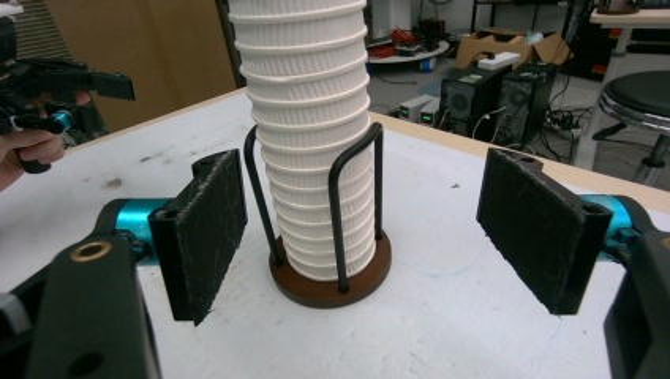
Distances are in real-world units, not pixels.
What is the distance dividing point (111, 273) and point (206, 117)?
62.4 cm

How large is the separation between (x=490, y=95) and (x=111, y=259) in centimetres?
175.7

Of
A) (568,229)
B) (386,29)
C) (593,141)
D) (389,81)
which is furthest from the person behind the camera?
(386,29)

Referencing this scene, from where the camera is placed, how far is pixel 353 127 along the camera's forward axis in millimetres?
209

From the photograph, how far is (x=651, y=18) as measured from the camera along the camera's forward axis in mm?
970

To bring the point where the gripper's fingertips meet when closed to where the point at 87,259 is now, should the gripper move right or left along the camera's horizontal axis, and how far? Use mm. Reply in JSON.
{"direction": "left", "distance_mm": 56}

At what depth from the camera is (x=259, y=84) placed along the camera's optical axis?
0.19m

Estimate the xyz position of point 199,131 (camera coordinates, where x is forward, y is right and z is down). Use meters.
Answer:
(0.580, -0.227, -0.099)

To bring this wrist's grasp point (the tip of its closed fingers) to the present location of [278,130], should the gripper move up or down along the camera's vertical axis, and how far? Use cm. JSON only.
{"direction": "up", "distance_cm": 4.3}

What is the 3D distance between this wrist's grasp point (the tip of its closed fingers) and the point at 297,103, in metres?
0.10

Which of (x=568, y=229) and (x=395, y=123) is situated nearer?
(x=568, y=229)

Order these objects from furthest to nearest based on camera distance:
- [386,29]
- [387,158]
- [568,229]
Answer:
1. [386,29]
2. [387,158]
3. [568,229]

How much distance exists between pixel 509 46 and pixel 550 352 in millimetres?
2439

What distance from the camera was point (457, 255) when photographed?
0.969 ft

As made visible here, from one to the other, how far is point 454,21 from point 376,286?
11.429ft

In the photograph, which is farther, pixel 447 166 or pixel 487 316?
pixel 447 166

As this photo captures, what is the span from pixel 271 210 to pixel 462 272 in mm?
203

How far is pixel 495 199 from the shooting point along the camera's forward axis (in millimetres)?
105

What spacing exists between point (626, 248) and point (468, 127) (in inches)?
63.95

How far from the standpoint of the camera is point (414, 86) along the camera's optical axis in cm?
259.9

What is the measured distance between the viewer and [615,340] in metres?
0.07

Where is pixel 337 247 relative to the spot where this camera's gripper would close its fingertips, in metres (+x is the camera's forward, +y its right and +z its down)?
(0.122, -0.007, 0.031)

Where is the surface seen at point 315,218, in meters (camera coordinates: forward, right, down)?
(0.234, -0.013, 0.019)

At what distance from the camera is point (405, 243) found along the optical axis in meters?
0.31

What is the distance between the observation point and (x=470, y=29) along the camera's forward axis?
3.06 m

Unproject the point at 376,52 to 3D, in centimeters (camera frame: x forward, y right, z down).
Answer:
(294.5, 36.9, -118.2)

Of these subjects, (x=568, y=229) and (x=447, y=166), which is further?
(x=447, y=166)
